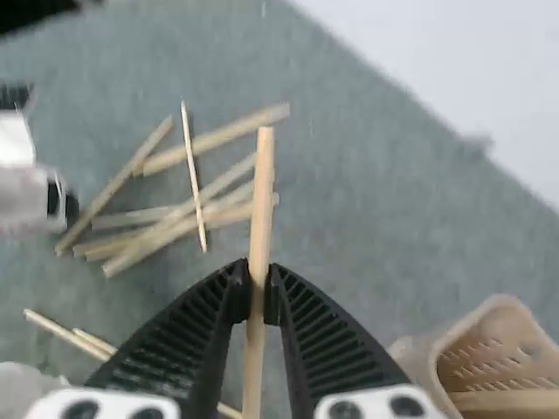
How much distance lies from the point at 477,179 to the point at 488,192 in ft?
0.067

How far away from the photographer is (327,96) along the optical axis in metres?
0.523

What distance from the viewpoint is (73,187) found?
421 mm

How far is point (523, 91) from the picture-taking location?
0.414 meters

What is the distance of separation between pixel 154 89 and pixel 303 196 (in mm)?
239

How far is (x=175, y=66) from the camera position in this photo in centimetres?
52.3

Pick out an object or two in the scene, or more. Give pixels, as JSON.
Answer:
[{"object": "single wooden chopstick", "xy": [259, 193]}]

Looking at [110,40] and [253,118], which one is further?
[110,40]

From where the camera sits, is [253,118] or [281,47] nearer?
[253,118]

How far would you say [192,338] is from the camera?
0.093 meters

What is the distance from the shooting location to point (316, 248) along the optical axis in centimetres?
41.3

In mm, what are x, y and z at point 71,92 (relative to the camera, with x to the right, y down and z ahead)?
(-265, -144, 483)

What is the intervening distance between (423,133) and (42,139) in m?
0.454

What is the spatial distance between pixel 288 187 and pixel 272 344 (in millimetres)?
173

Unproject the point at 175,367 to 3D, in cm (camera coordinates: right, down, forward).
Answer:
(-2.4, 3.4, 8.5)

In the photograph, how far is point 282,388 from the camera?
345 mm

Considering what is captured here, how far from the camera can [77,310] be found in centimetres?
36.2

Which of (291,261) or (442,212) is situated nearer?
(291,261)
